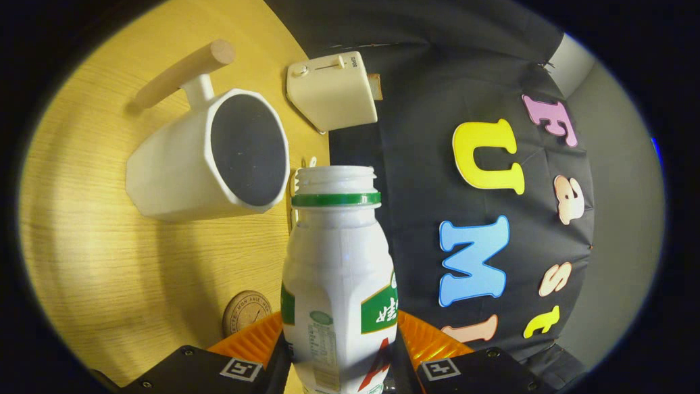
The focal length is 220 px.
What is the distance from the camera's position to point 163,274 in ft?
0.37

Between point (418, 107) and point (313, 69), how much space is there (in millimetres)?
537

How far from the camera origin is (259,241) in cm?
26.8

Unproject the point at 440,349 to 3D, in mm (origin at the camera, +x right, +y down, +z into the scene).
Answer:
(45, 81, 74)

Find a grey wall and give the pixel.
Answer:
(622, 228)

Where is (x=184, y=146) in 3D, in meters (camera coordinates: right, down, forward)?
(-0.075, -0.030, 0.079)

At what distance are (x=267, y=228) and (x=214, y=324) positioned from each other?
0.570 feet

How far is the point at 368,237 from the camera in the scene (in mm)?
88

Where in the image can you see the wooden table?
(102, 255)

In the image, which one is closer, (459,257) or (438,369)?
(438,369)

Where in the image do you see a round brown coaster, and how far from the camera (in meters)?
(244, 313), 0.187 meters

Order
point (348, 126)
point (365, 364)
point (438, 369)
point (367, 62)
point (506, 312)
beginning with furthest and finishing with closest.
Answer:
point (367, 62)
point (506, 312)
point (348, 126)
point (365, 364)
point (438, 369)

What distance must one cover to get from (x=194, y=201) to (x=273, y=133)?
0.07 m

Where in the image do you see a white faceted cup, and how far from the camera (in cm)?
(203, 161), 7.7 cm

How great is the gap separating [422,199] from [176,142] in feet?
2.42

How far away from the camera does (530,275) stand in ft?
2.14

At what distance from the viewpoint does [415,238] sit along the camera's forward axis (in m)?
0.73

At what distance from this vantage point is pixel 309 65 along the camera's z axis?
0.37m

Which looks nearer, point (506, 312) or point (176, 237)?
point (176, 237)

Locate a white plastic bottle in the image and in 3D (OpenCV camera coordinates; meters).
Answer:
(337, 276), at (-0.005, 0.034, 0.079)

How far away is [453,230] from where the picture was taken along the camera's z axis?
2.343ft

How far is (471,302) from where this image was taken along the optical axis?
0.68m
